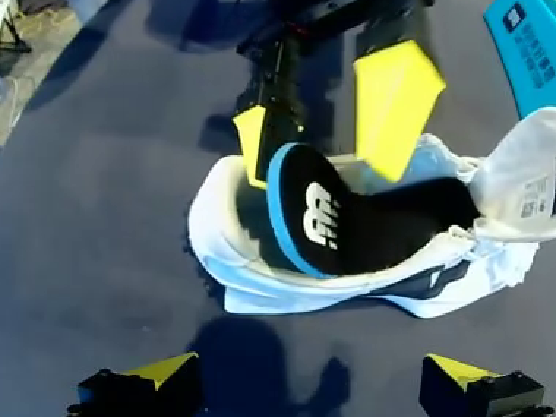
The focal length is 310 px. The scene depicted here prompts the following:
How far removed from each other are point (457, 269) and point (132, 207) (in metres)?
0.252

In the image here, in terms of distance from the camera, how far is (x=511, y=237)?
0.125m

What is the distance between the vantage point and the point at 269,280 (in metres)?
0.144

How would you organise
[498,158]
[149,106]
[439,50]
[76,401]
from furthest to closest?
[439,50] → [149,106] → [76,401] → [498,158]

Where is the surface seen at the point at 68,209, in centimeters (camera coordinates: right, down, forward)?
(-19.1, -0.5, 23.3)

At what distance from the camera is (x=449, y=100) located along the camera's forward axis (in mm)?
316

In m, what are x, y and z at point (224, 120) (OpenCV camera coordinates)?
(-0.050, -0.081, 0.274)

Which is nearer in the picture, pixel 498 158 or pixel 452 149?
pixel 498 158

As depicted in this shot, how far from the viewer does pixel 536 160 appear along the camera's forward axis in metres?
0.121

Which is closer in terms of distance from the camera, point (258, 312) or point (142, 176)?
point (258, 312)

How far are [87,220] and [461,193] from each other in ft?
0.938

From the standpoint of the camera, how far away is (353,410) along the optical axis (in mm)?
194

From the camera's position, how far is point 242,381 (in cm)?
19.8

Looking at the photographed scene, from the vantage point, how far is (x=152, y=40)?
312 millimetres

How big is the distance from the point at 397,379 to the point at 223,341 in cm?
14.1

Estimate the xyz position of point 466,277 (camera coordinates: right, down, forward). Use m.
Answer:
(0.134, 0.047, 0.187)

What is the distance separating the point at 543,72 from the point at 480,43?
0.144 m

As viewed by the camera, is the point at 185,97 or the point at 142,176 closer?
the point at 142,176

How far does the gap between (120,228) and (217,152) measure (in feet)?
0.341

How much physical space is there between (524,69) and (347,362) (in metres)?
0.473

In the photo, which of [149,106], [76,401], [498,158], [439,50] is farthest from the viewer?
[439,50]

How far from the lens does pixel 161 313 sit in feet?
0.693

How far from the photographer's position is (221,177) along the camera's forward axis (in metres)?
0.128
